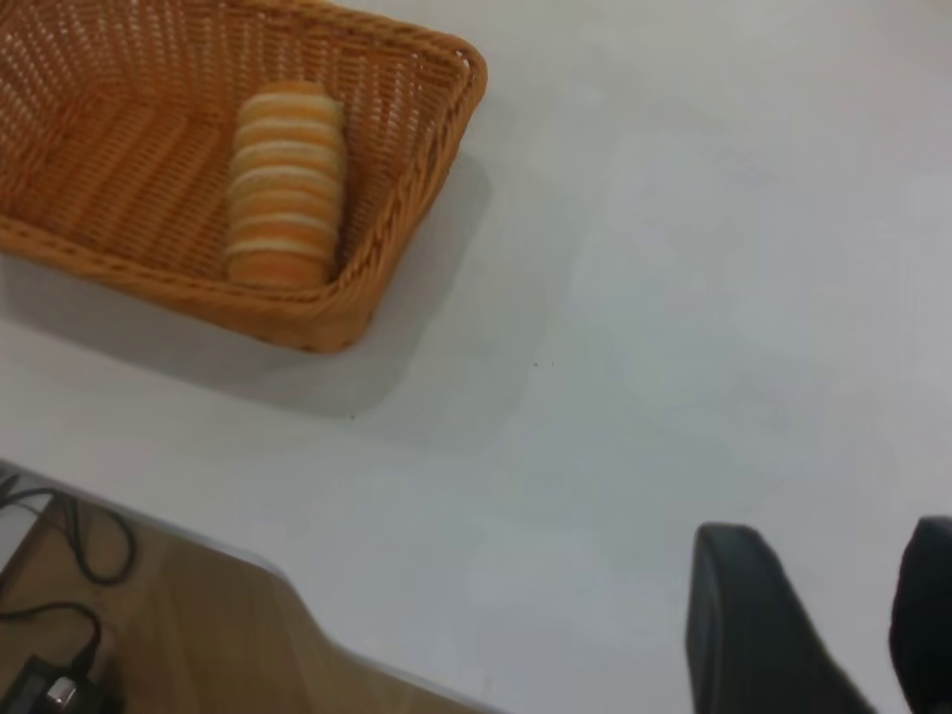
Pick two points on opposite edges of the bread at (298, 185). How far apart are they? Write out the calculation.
Actual size ~ 6.0 cm
Edge pixels: (231, 181), (344, 188)
Apparent size = sqrt((344 - 231)**2 + (188 - 181)**2) = 113 px
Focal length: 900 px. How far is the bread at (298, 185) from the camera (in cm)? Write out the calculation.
Distance = focal length * actual size / apparent size = 900 * 6.0 / 113 = 47.8 cm
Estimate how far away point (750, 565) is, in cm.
11.0
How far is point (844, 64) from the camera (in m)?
0.612
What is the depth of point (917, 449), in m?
0.465
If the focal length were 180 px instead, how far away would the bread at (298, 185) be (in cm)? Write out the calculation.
Distance = focal length * actual size / apparent size = 180 * 6.0 / 113 = 9.6 cm
